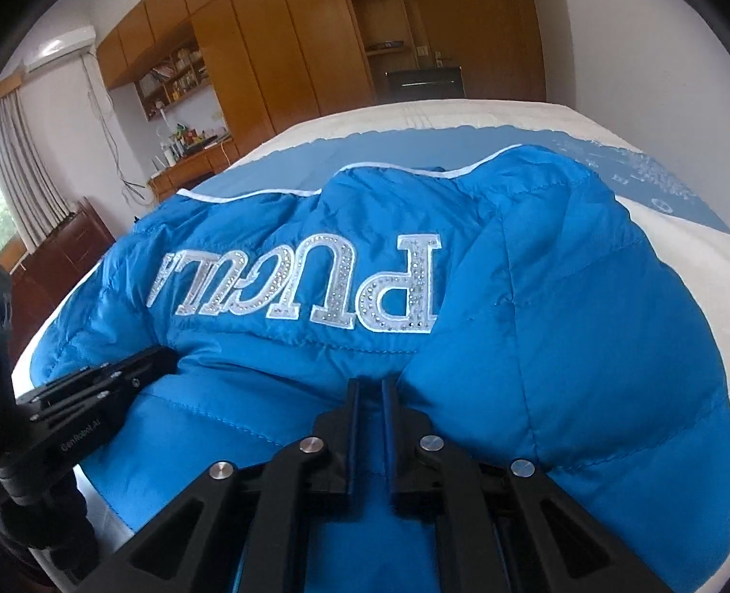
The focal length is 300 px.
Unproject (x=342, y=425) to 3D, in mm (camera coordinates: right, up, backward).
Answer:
(-7, -40, -85)

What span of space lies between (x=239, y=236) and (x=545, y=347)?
196 millimetres

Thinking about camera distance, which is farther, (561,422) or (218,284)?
(218,284)

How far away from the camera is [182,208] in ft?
0.781

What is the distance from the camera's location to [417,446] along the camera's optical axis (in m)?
0.073

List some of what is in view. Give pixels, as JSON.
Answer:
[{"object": "dark wooden headboard", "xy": [50, 268]}]

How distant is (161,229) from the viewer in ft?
0.693

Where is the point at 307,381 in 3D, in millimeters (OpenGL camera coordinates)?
(-25, -36, -121)

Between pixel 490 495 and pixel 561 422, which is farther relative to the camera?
pixel 561 422

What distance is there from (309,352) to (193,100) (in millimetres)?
3273

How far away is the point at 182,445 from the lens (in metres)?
0.091

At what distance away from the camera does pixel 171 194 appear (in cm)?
227.6

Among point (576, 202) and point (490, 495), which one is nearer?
point (490, 495)

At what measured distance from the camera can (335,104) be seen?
164.7 centimetres

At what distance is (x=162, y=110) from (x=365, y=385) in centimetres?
340.7

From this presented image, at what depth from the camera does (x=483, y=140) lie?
0.384 meters

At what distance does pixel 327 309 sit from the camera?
0.444 feet

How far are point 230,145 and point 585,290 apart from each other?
8.079 feet
